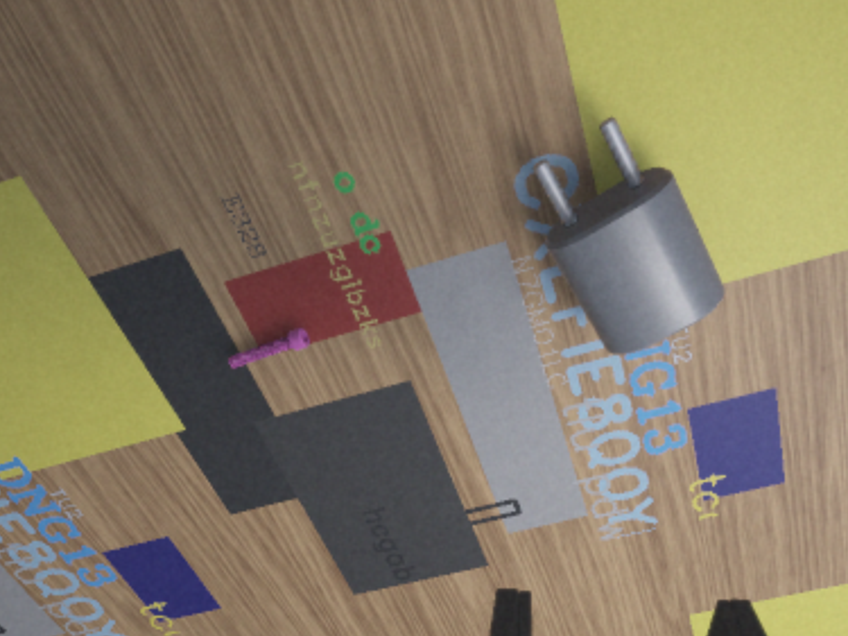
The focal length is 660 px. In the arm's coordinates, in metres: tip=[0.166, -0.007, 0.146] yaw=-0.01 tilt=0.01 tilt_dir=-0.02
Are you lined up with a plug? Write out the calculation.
Plug: at (632, 254)
Where the gripper would land: (579, 401)
Gap right in the picture ≈ 0.004 m
Gap up in the picture ≈ 0.058 m
Picture right, in the arm's axes = (cos(yaw), sin(yaw)) = (cos(-0.01), sin(-0.01)) = (1.000, -0.010)
Picture up, in the arm's axes = (-sin(yaw), cos(yaw)) = (0.010, 1.000)
Move = gap right × picture right + gap up × picture up = 0.004 × (1.000, -0.010) + 0.058 × (0.010, 1.000) = (0.005, 0.058) m
Target = tip + move = (0.166, -0.007) + (0.005, 0.058) = (0.171, 0.051) m
Distance to move = √(0.005² + 0.058²) = 0.058 m
Lined up (within 0.02 m)? 0.058 ≥ 0.02, so no
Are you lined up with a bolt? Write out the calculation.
Bolt: at (272, 349)
Where the gripper would land: (579, 401)
Gap right in the picture ≈ -0.098 m
Gap up in the picture ≈ 0.017 m
Picture right, in the arm's axes = (cos(yaw), sin(yaw)) = (cos(-0.01), sin(-0.01)) = (1.000, -0.010)
Picture up, in the arm's axes = (-sin(yaw), cos(yaw)) = (0.010, 1.000)
Move = gap right × picture right + gap up × picture up = -0.098 × (1.000, -0.010) + 0.017 × (0.010, 1.000) = (-0.098, 0.018) m
Target = tip + move = (0.166, -0.007) + (-0.098, 0.018) = (0.068, 0.011) m
Distance to move = √((-0.098)² + 0.018²) = 0.100 m
Lined up (within 0.02 m)? 0.100 ≥ 0.02, so no
